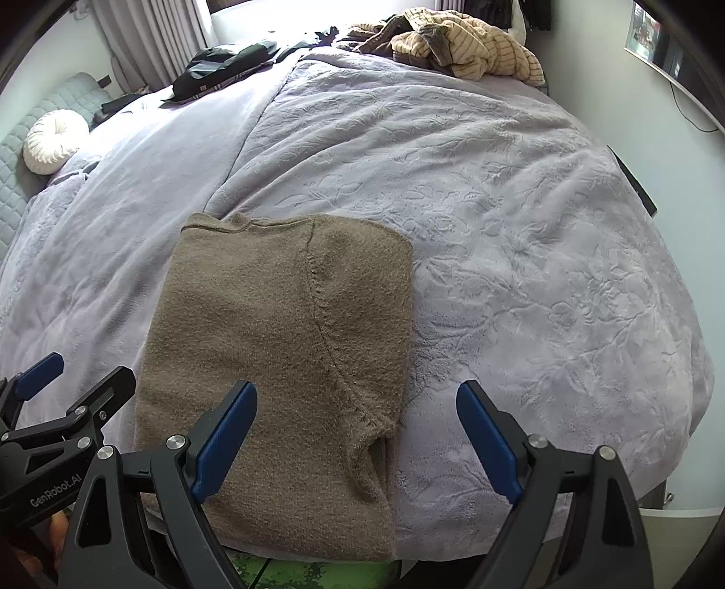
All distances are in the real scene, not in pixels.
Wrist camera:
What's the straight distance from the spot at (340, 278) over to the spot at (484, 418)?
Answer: 14.1 cm
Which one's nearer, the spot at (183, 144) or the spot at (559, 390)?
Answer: the spot at (559, 390)
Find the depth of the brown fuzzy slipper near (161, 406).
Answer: I don't see any brown fuzzy slipper in this image.
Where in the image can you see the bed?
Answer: (544, 254)
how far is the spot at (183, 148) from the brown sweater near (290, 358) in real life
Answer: 49.2 cm
